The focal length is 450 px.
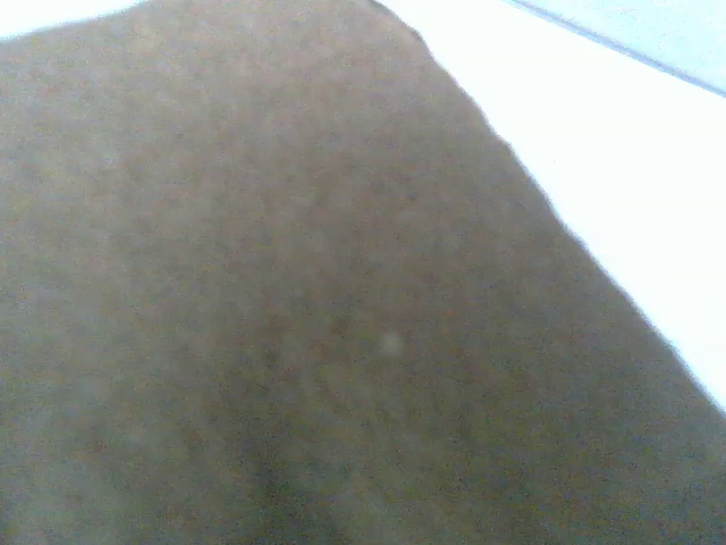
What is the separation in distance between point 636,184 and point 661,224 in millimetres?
28

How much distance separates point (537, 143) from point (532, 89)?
0.139 feet

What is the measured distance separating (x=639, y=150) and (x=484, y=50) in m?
0.116

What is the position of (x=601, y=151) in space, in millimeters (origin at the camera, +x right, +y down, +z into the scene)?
(148, -74, 271)

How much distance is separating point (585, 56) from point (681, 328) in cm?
19.0

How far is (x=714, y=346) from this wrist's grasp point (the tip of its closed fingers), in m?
0.237

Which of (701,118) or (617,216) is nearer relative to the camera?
(617,216)

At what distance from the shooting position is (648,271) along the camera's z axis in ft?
0.803

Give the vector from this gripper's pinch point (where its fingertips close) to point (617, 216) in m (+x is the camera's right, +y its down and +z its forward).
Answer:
(0.146, -0.066, 0.161)

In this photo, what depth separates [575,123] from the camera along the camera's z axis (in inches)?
10.80

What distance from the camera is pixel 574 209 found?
0.813 ft

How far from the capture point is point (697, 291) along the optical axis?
0.817ft

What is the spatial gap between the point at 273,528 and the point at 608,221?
0.252 meters

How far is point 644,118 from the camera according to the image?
29.4cm

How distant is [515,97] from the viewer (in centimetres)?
26.9

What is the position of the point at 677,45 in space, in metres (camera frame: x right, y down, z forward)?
(0.239, -0.170, 0.333)

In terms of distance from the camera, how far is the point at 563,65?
292 mm

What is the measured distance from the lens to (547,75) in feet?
0.930

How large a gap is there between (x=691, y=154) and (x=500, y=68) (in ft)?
0.464

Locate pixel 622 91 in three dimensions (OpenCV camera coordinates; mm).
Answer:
(176, -122, 297)

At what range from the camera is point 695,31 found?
0.321 meters

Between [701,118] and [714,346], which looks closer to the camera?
[714,346]
